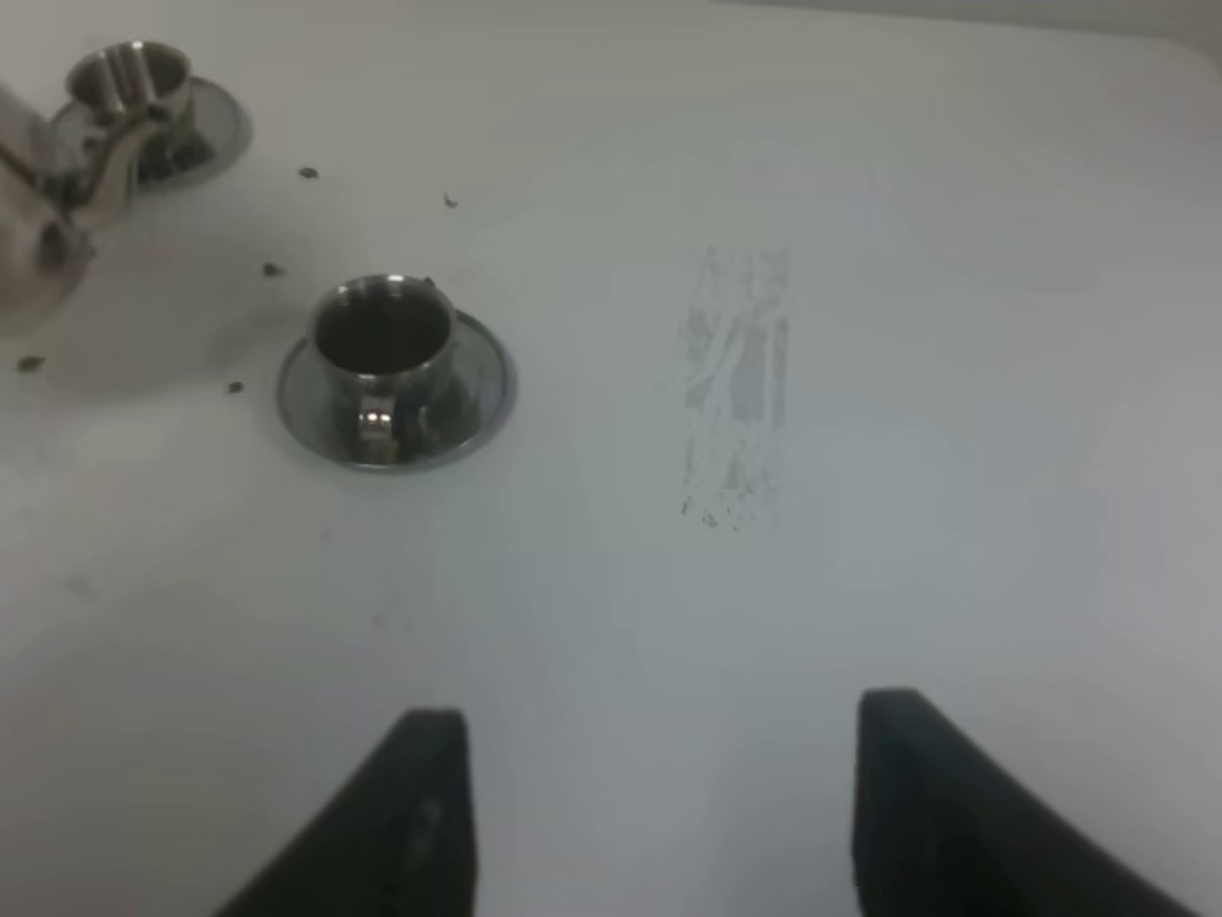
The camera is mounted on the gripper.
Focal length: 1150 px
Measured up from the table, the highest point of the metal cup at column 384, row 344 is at 0.042 meters.
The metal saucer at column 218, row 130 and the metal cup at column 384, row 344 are 0.195 meters apart.
